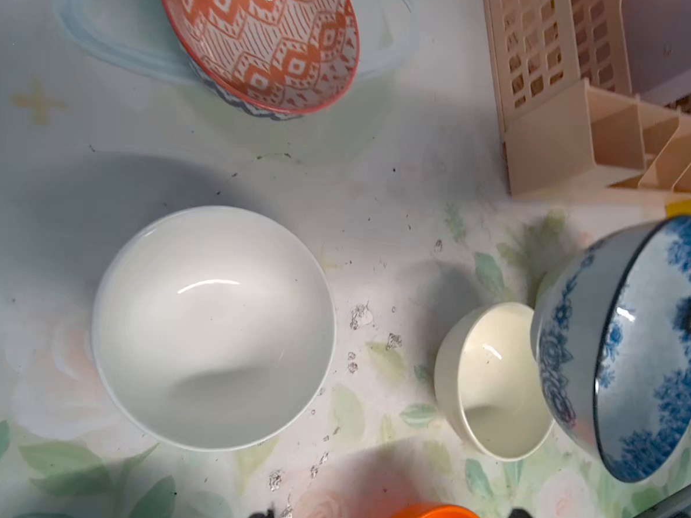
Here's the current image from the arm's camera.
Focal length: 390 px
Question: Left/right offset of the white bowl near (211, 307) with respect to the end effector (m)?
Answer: 0.113m to the left.

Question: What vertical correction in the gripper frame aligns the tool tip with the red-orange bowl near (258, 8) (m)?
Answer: 0.131m up.

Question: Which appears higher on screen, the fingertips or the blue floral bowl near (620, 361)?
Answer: The blue floral bowl near (620, 361).

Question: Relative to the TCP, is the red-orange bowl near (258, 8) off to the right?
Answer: No.

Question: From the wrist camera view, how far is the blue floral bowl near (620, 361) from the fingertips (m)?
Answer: Roughly 0.198m.

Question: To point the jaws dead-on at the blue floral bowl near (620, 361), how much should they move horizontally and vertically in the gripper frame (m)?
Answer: 0.139m to the right, then 0.052m down.

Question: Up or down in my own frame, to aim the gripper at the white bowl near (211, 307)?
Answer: Down.

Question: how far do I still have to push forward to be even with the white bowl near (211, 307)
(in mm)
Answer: Roughly 159mm.

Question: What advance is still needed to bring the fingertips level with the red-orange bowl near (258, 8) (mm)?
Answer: Roughly 271mm.

